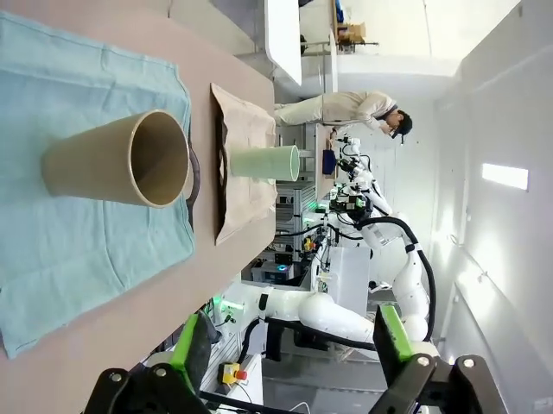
the depth at point 470,162 in metres? A rough figure will do.
3.1 meters

Determine whether point 337,288 or the tan-brown tumbler at 122,159 is closer to the camera.
the tan-brown tumbler at 122,159

Could you work out the distance between the tan-brown tumbler at 122,159 and point 409,94 in metres? A rough figure will do.
4.4 meters

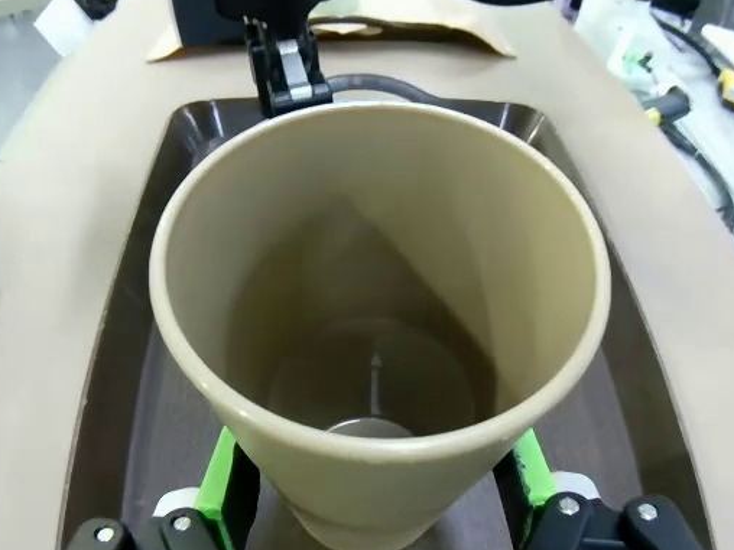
the depth at point 707,0 in metres? A rough figure will do.
2.7 meters

Determine whether point 601,77 or point 127,378 is closer to the camera.
point 127,378

Could you work out the distance between point 223,26 and point 601,77 in metres? A rough figure will do.
0.4 meters

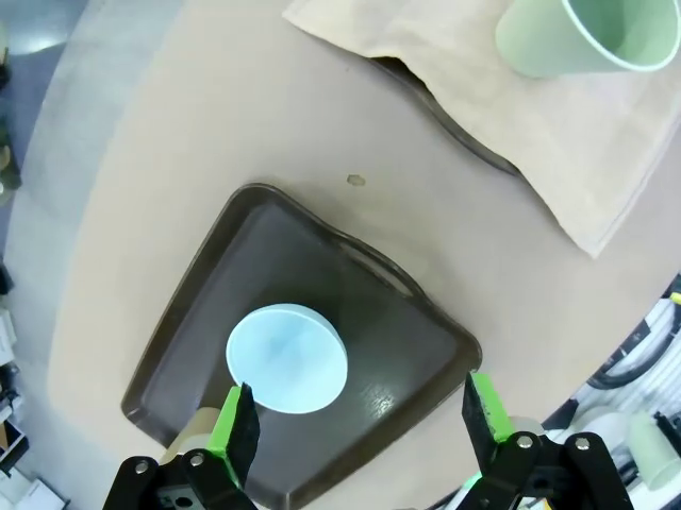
the depth at the blue bowl at 287,359 in metres? A rough figure will do.
0.3 meters

Determine whether point 345,132 or point 212,317 is closer to the camera.
point 345,132

Could you work out the distance between the blue bowl at 287,359 and point 276,248 in metres? A rough figure will do.
0.1 meters

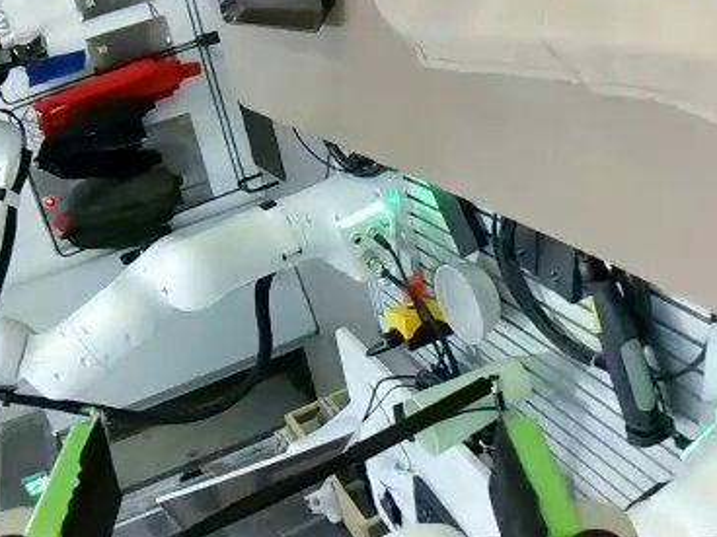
the depth at point 388,211 in metres? A rough figure will do.
1.1 meters

Determine whether point 252,228 or point 390,481 is closer to the camera.
point 252,228

Could you work out the distance between point 435,115 and point 252,228 in metres? A rough figure will do.
0.5 meters

